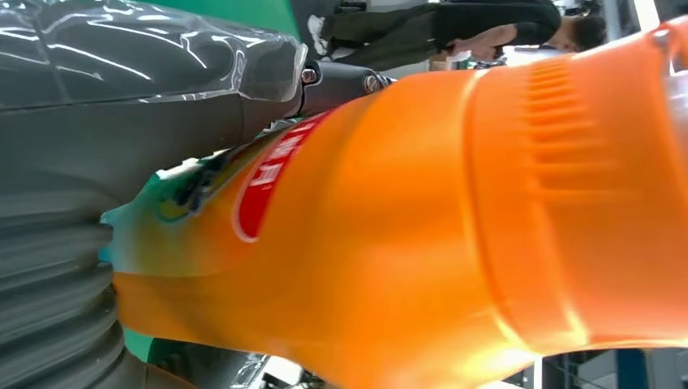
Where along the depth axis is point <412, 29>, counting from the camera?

roughly 1632mm

